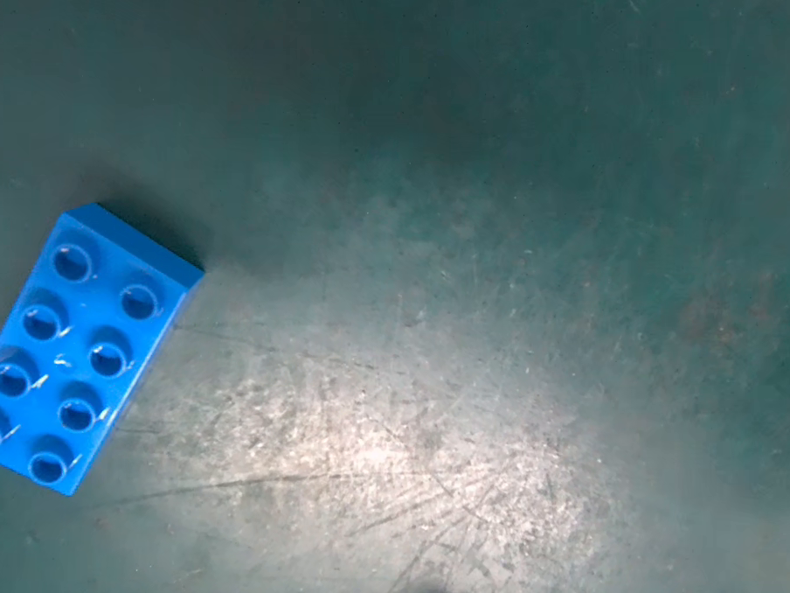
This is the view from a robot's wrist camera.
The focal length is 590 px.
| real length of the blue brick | 6.5cm |
